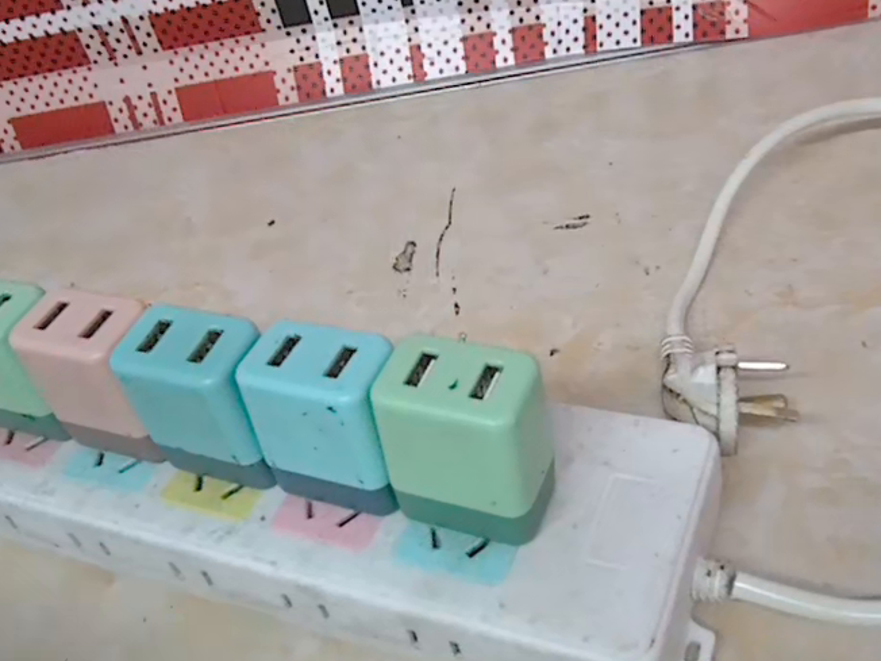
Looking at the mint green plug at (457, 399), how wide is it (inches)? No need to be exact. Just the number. 2
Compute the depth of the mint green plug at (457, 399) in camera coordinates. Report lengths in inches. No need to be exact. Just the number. 9
